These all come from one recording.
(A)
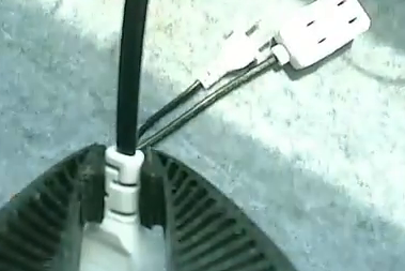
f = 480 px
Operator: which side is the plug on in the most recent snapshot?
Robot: Right.
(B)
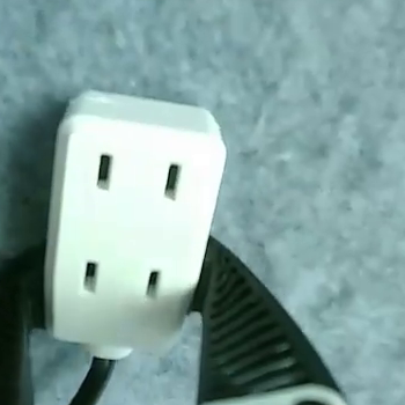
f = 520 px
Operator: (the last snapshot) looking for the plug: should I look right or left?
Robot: Left.
